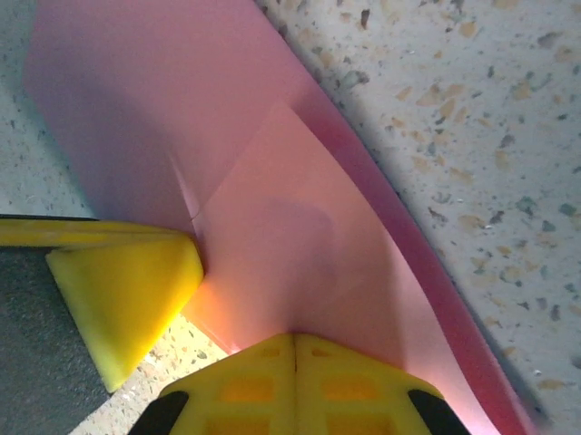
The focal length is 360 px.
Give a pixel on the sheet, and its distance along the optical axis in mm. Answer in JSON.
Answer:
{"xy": [290, 236], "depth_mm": 87}

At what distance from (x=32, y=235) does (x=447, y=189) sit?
0.095 metres

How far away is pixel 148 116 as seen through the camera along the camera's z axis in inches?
4.35

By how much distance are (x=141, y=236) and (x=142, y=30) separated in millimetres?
63

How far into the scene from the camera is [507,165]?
2.51 inches

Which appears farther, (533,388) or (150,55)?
(150,55)

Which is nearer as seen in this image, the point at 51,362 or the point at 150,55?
the point at 51,362

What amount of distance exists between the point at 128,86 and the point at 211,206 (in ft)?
0.169

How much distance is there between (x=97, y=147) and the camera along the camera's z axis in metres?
0.130

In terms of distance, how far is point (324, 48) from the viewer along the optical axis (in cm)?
7.9

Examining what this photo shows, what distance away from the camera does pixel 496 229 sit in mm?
66

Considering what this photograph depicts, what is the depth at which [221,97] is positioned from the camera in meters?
0.094

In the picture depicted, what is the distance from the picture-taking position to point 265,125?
8.7cm

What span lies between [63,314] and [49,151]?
10.5 cm

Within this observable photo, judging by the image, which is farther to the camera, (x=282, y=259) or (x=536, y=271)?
(x=282, y=259)

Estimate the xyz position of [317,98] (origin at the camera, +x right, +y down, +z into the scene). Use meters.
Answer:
(0.006, -0.028, 0.080)

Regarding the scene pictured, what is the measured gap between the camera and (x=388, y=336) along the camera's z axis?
7.8cm

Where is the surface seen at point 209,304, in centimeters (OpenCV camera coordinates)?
(-2.5, 2.5, 10.8)
